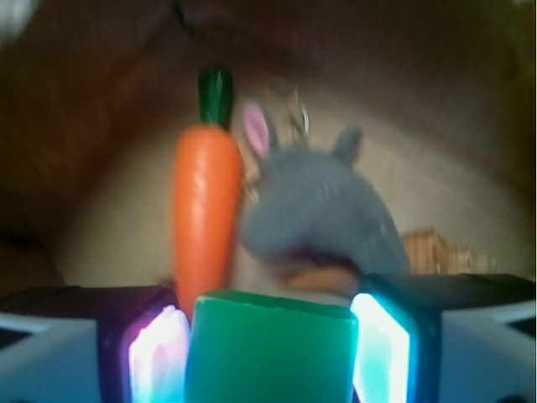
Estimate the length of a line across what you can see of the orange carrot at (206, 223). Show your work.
Real span ≈ 2.7 cm
Opposite edges: (172, 221), (236, 225)
Apparent span = sqrt((236 - 172)^2 + (225 - 221)^2) = 64 px
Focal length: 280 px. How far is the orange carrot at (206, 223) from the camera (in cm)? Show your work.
Depth = focal length * real span / apparent span = 280 * 2.7 / 64 = 11.8 cm
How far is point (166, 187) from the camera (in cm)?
14.4
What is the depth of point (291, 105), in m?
0.136
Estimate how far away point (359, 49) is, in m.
0.120
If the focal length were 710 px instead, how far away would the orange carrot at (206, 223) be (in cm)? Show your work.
Depth = focal length * real span / apparent span = 710 * 2.7 / 64 = 30.0 cm
